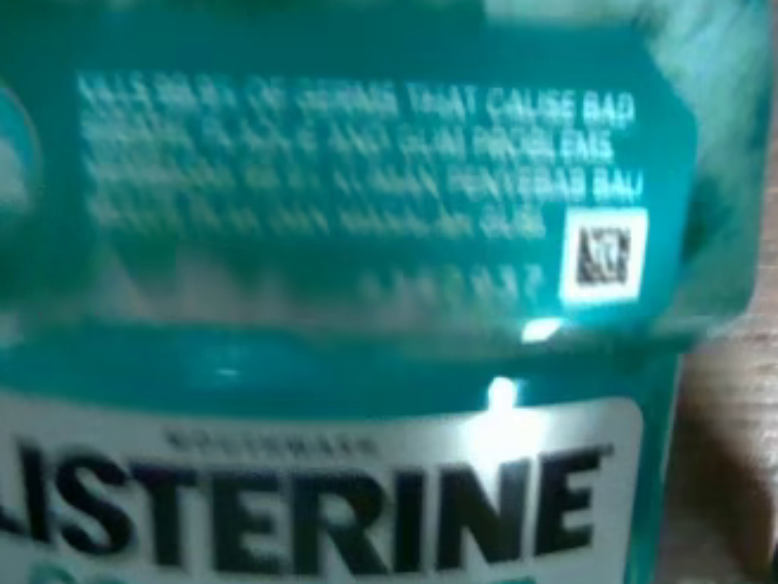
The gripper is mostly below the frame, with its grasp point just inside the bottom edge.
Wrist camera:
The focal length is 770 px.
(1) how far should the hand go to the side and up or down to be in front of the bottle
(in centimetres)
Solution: left: 0.7; up: 5.8
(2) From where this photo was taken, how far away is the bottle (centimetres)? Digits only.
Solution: 5.3
